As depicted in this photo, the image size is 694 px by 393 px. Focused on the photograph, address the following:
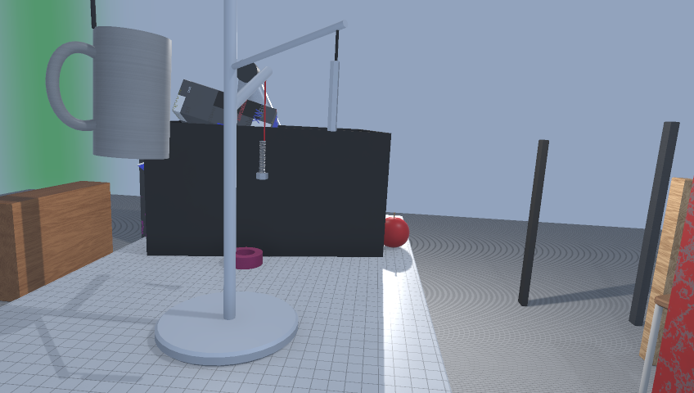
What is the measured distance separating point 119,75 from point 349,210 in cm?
43.2

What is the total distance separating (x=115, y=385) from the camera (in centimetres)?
36.4

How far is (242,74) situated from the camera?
0.998 metres

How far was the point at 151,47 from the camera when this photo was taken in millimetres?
384

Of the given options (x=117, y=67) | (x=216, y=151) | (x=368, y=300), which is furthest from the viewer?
(x=216, y=151)

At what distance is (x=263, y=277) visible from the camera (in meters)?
0.630

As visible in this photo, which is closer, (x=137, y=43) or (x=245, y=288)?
(x=137, y=43)

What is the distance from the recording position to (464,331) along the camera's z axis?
2.378 m

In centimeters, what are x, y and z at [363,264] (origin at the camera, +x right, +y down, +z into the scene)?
(2.8, 11.4, 71.3)

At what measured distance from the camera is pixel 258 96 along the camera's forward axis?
3.340 feet

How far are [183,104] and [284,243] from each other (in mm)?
298

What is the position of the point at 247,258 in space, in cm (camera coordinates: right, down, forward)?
(-15.5, 9.6, 65.6)

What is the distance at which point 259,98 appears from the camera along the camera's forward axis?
1019 millimetres

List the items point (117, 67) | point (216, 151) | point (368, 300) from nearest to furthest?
point (117, 67) < point (368, 300) < point (216, 151)

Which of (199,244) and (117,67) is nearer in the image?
(117,67)

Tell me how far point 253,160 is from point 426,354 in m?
0.413

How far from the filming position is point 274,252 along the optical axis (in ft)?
2.383

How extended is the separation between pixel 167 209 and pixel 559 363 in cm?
210.6

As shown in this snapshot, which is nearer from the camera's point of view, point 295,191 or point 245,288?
point 245,288

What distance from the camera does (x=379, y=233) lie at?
29.39 inches

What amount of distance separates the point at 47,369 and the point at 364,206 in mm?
485

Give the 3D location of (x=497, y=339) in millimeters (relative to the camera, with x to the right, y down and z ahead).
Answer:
(826, 781, 2304)

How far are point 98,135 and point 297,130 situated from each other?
0.345 m
